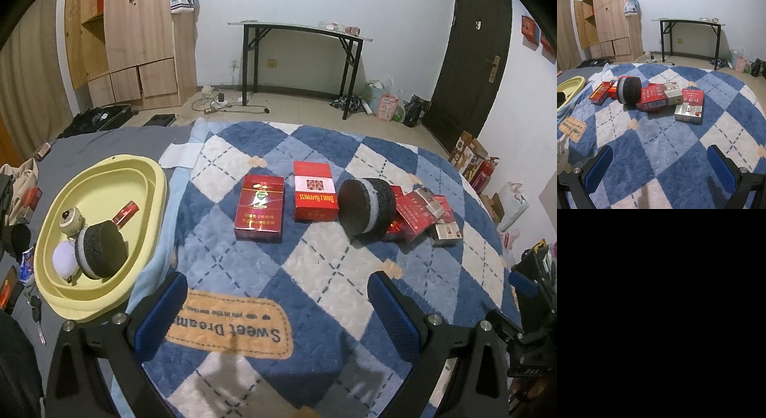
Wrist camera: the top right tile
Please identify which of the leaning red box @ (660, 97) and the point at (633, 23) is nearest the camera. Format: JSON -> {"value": "leaning red box @ (660, 97)"}
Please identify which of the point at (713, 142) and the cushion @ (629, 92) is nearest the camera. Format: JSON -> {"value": "point at (713, 142)"}
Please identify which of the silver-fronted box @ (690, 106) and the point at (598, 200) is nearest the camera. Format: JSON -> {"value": "point at (598, 200)"}
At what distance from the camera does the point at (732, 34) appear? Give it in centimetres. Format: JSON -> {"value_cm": 136.6}
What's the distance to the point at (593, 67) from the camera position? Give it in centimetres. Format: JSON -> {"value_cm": 58.5}
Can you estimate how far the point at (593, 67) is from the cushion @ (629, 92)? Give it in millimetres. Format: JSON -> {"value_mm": 516}
